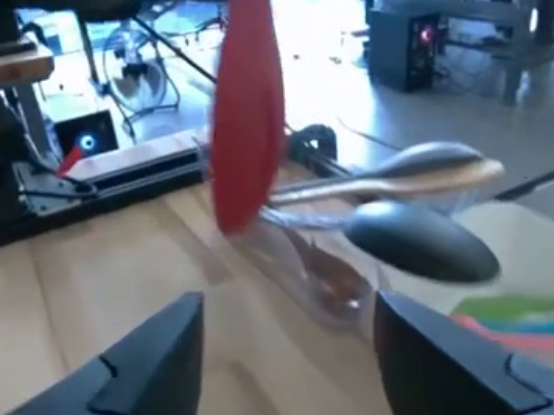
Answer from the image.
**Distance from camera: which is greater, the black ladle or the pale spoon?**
The pale spoon.

